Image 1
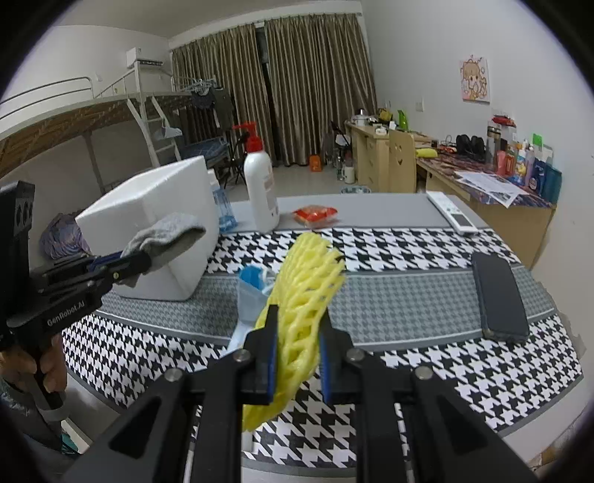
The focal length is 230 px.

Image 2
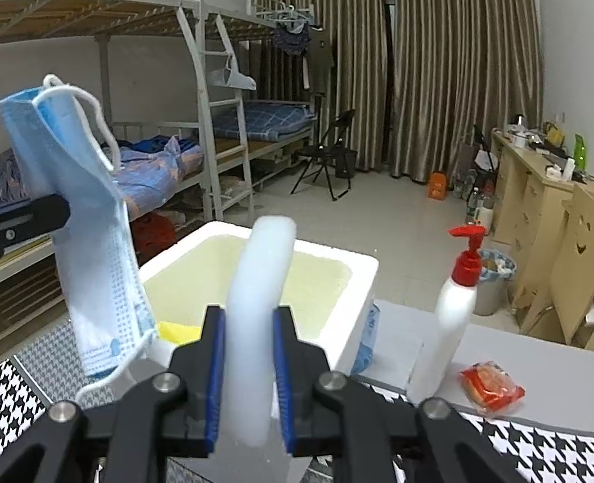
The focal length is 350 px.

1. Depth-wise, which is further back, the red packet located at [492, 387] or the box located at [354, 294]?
The red packet is the more distant one.
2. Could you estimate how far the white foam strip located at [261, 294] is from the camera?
It's about 12.9 cm away.
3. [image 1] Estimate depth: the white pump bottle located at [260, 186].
Depth: 35.9 cm.
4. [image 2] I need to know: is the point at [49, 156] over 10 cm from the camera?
yes
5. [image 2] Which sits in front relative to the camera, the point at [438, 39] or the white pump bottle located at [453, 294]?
Looks like the white pump bottle located at [453, 294].
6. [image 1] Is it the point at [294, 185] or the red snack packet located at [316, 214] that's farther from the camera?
The point at [294, 185], I'd say.
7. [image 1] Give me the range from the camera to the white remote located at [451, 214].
Roughly 36.8 cm from the viewpoint.
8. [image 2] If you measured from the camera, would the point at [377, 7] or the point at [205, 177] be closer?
Should be the point at [205, 177].
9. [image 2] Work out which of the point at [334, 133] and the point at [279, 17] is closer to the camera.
That's the point at [279, 17].
